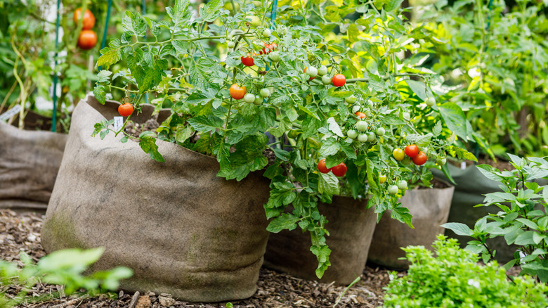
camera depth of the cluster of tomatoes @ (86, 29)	6.2 ft
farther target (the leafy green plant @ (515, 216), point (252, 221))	Point (252, 221)
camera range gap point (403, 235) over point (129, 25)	1.7 ft
